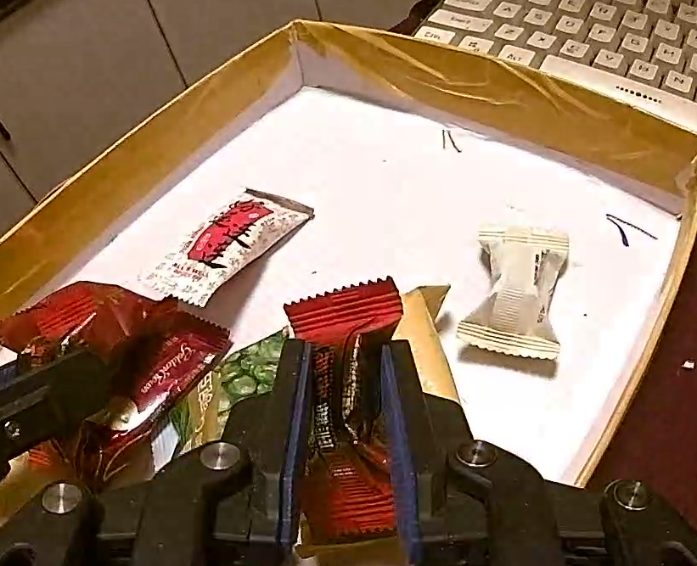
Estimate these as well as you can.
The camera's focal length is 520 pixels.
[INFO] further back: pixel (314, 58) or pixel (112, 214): pixel (314, 58)
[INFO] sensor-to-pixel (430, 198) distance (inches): 9
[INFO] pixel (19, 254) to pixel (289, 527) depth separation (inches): 5
